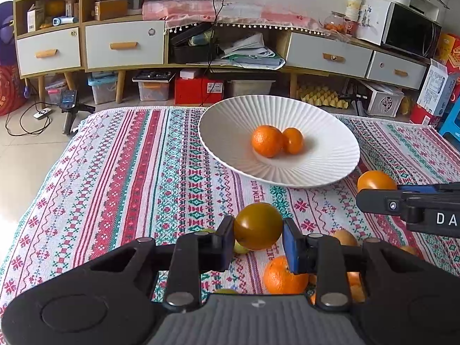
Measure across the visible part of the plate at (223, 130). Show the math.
Actual size: about 17.4 cm
Edges: (198, 128), (360, 154)
Size in the image = sqrt((360 - 198)^2 + (154 - 128)^2) = 164 px
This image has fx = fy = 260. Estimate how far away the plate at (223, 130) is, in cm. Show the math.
Distance = focal length * actual size / size in the image = 260 * 17.4 / 164 = 27.6 cm
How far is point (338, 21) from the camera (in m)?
1.045
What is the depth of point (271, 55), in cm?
95.2
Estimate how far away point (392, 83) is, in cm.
113.0
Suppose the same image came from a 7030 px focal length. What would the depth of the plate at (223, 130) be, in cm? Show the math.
Distance = focal length * actual size / size in the image = 7030 * 17.4 / 164 = 745.9 cm
